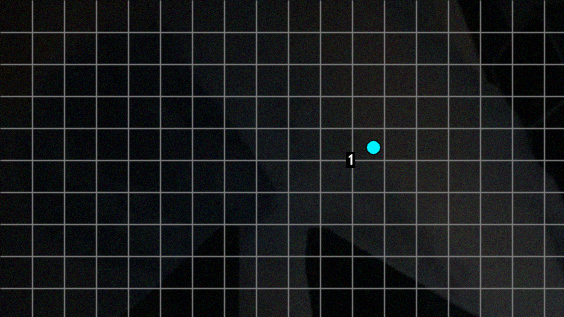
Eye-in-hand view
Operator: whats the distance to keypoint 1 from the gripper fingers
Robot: 148 millimetres
